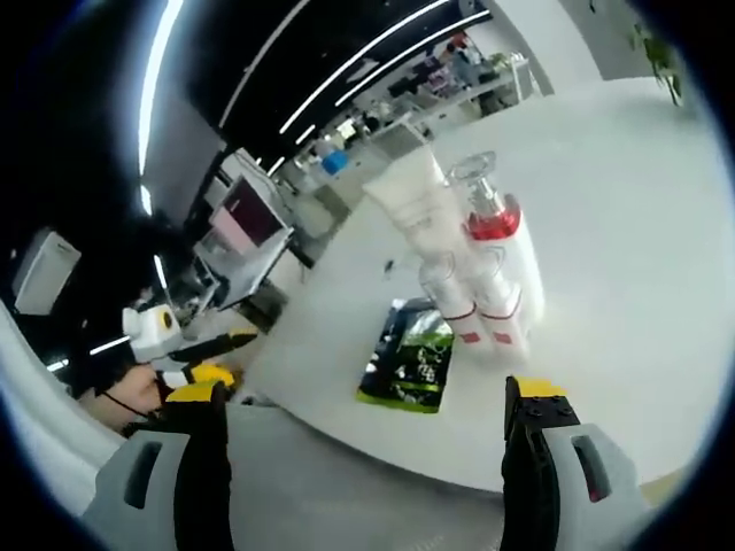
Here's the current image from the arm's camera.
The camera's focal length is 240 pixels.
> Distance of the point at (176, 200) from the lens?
~68.5 cm
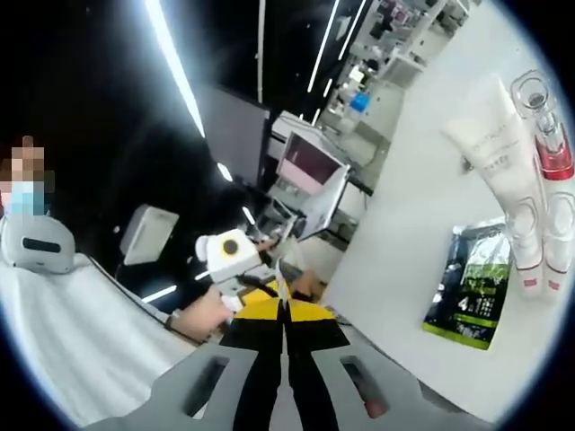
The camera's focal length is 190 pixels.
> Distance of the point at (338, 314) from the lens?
~41.8 cm
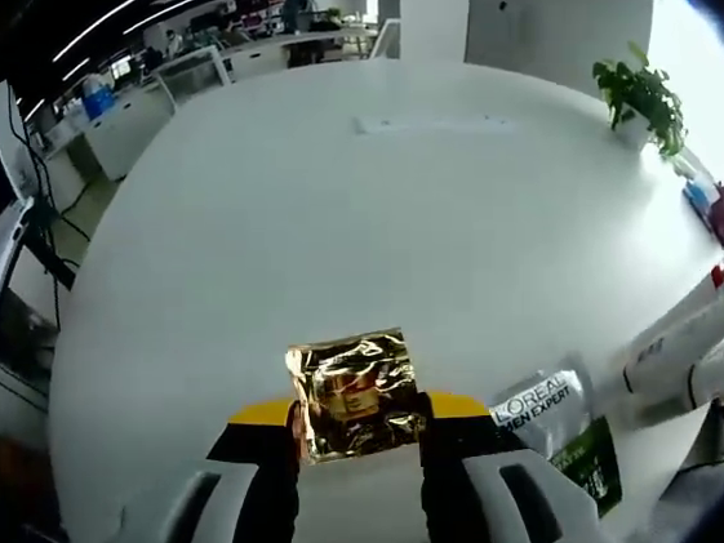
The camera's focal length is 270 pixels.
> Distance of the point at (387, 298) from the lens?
~20.1 cm
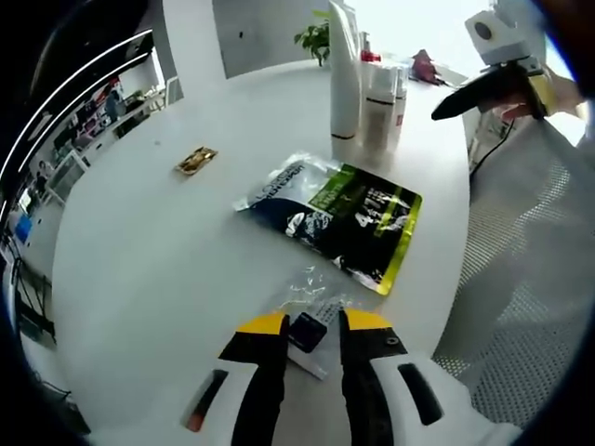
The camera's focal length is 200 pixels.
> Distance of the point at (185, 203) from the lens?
~20.9 cm
